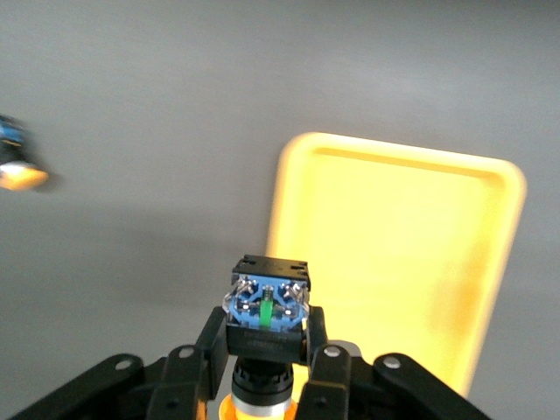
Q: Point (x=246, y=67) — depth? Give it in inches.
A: The camera is 14.5 inches from point (x=246, y=67).
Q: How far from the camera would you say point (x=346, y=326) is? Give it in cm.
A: 43.7 centimetres from the camera.
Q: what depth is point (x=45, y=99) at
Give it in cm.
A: Maybe 37.5 centimetres.
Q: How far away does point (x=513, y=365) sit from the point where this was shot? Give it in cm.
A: I'd say 45.4 centimetres.
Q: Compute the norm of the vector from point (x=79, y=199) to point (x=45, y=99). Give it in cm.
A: Approximately 11.7 centimetres.
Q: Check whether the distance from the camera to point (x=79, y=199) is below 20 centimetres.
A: no
